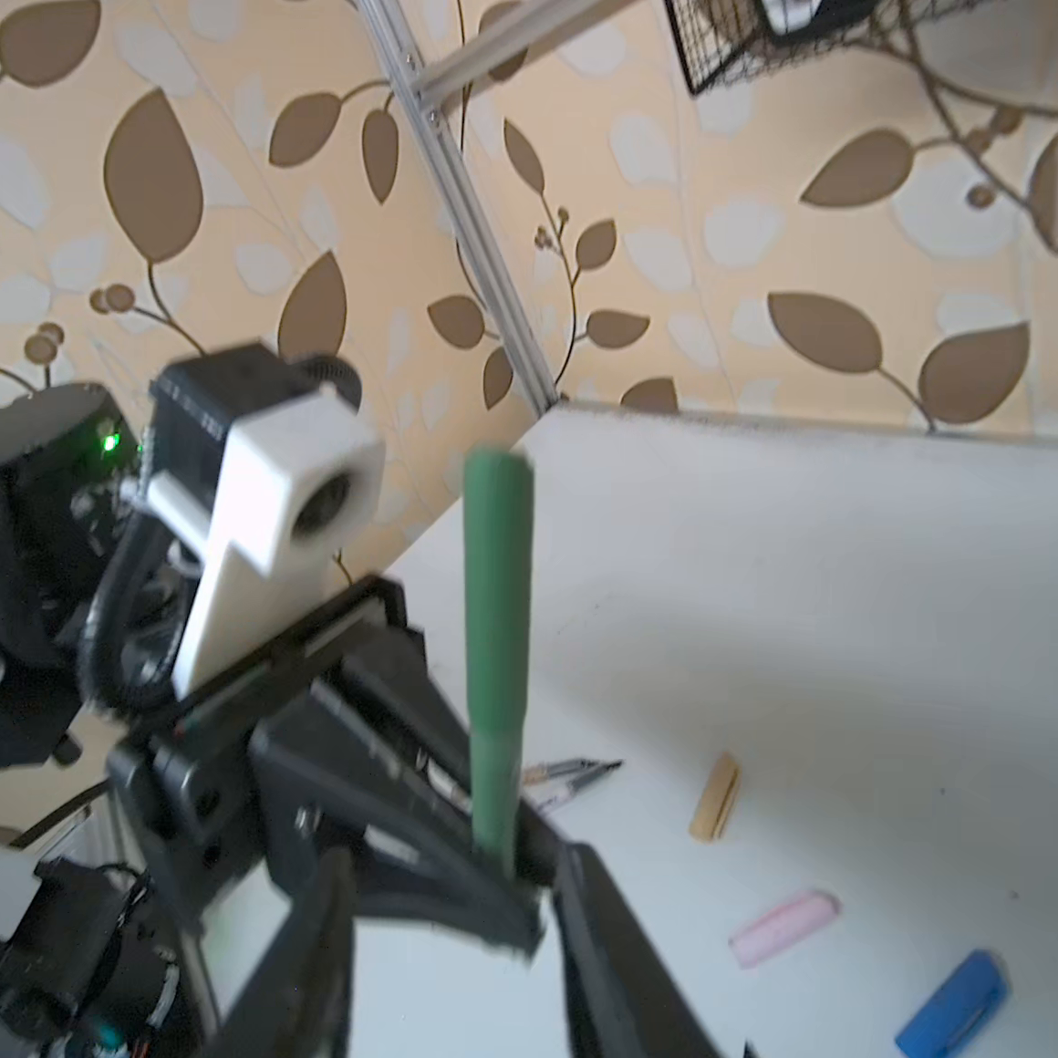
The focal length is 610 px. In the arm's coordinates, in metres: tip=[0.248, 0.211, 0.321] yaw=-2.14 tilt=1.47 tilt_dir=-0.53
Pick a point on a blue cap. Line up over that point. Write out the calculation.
Blue cap: at (952, 1011)
Spot straight below the gripper: below the picture
Gap right in the picture ≈ 0.110 m
Gap up in the picture ≈ 0.068 m
Picture right, in the arm's axes = (cos(yaw), sin(yaw)) = (cos(-2.14), sin(-2.14)) = (-0.539, -0.842)
Picture up, in the arm's axes = (-sin(yaw), cos(yaw)) = (0.842, -0.539)
Move = gap right × picture right + gap up × picture up = 0.110 × (-0.539, -0.842) + 0.068 × (0.842, -0.539) = (-0.002, -0.129) m
New position = tip + move = (0.248, 0.211) + (-0.002, -0.129) = (0.246, 0.082) m
Length of the move = √((-0.002)² + (-0.129)²) = 0.129 m
Lined up to begin with (within 0.02 m)? 0.129 ≥ 0.02, so no
